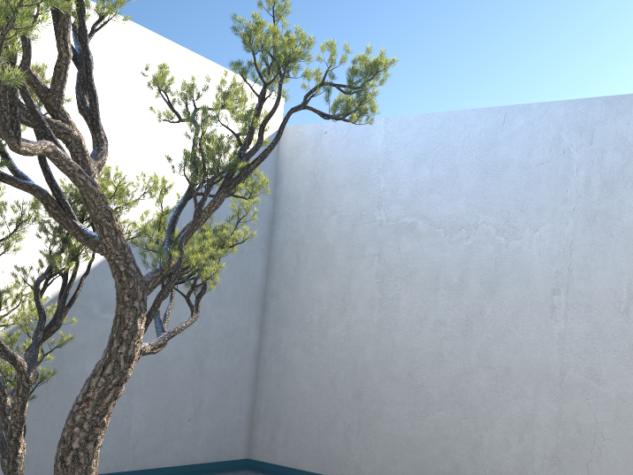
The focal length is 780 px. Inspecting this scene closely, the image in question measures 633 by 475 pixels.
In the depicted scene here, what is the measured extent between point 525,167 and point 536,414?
165 cm

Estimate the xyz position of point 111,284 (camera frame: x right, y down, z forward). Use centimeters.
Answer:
(-135, 31, 523)

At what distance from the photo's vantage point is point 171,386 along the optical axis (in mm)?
5639

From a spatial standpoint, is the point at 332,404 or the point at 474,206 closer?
the point at 474,206

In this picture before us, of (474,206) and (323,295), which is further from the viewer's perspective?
(323,295)

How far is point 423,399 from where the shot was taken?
5447 millimetres

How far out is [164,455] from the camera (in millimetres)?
5578

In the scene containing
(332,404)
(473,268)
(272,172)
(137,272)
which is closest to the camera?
(137,272)

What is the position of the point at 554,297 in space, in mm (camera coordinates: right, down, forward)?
(1551, 388, 5009)

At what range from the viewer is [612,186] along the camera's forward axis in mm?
4915

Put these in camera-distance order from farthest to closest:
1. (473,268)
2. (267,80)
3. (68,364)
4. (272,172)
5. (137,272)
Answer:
(272,172) → (473,268) → (68,364) → (267,80) → (137,272)

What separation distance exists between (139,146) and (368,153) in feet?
5.65

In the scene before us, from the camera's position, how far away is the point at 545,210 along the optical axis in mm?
5150

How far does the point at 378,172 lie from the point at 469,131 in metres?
0.77

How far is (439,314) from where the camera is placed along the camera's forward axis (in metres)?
5.48

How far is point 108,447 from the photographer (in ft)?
17.0

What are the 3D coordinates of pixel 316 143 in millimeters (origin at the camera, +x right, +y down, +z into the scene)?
(-1, -750, 6397)

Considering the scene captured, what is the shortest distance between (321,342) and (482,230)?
1552 millimetres

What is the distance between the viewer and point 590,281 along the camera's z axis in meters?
4.89

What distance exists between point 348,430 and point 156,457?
141cm

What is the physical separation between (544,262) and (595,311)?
48cm

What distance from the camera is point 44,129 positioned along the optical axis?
114 inches

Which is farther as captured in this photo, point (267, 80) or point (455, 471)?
point (455, 471)
